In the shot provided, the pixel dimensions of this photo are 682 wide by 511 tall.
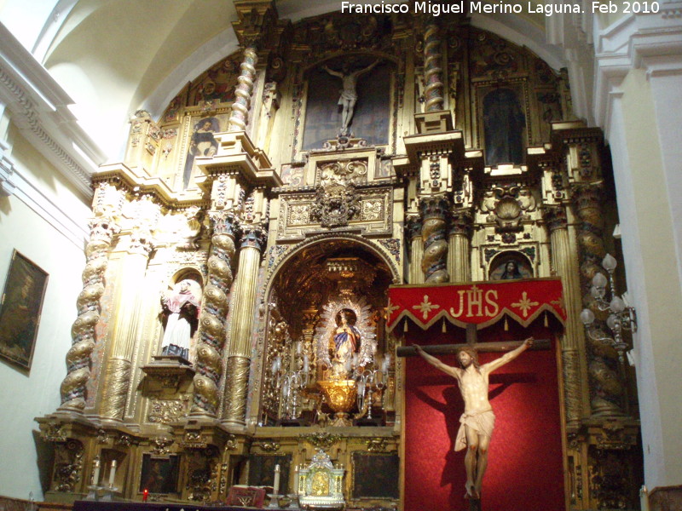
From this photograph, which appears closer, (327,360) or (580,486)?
(580,486)

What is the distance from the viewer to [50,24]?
37.8ft

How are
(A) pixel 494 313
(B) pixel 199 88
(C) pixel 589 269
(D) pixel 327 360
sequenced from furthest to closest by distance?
(B) pixel 199 88 > (D) pixel 327 360 > (C) pixel 589 269 > (A) pixel 494 313

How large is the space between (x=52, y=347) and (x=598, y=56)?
937 cm

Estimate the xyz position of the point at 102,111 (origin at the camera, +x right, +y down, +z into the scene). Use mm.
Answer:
(-4573, -2757, 13523)

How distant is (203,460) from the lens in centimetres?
1045

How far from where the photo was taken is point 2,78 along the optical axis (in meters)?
10.4

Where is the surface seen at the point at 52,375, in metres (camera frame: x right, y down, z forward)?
(-4.75, 1.97, 11.60)

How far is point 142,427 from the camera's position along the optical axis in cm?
1171

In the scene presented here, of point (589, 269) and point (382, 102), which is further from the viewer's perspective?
point (382, 102)

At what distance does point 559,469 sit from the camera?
25.8 feet

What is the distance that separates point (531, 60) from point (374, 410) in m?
6.93

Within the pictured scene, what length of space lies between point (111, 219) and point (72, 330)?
6.86 ft

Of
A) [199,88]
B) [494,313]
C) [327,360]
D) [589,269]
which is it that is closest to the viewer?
[494,313]

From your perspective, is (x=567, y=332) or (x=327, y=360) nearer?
(x=567, y=332)

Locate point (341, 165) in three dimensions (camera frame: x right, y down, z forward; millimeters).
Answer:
(8, -1621, 12703)

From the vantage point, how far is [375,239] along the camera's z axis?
11766 mm

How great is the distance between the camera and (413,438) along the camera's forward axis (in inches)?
334

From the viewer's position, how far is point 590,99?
10.5m

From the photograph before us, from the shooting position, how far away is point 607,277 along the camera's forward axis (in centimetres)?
1027

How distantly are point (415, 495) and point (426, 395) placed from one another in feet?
3.87

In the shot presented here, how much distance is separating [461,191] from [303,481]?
517 cm

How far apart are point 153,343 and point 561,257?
702 cm
